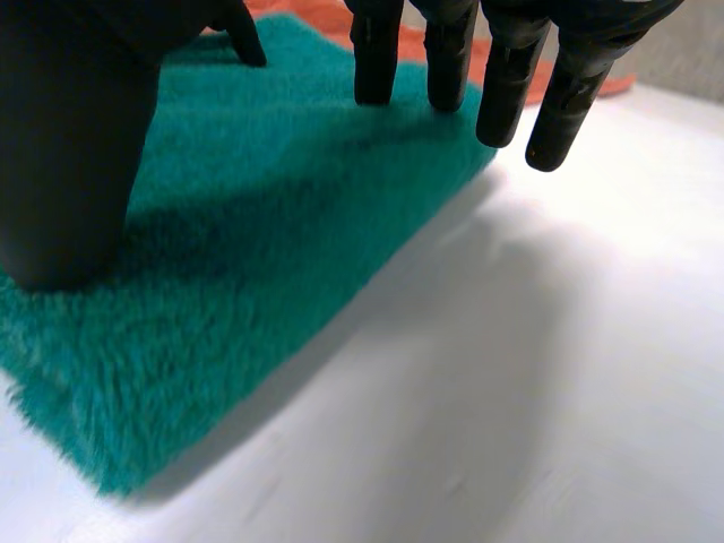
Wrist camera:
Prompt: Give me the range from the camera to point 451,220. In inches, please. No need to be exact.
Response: The depth is 8 in.

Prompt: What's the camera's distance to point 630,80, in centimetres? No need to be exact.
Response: Maybe 50 cm.

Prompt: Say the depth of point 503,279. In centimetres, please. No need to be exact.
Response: 17 cm or so.

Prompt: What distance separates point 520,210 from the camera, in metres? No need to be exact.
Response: About 0.22 m.

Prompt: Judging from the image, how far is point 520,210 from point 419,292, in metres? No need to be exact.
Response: About 0.09 m, straight-line.

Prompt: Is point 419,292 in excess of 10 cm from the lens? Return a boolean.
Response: True

